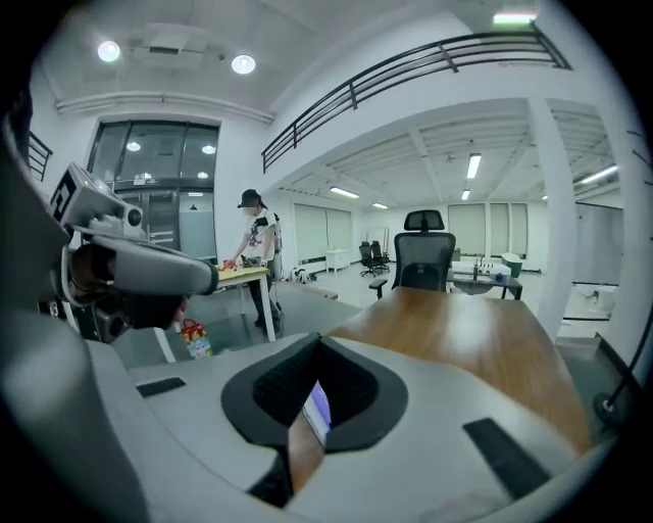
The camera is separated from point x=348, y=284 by 4.16 meters.
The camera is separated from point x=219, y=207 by 3.30 meters.
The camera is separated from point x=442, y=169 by 2.57 meters.
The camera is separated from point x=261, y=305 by 1.64 meters.
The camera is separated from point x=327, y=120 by 2.14 meters.
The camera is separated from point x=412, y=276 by 1.21 meters.
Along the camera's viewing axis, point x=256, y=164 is 3.68 meters out.
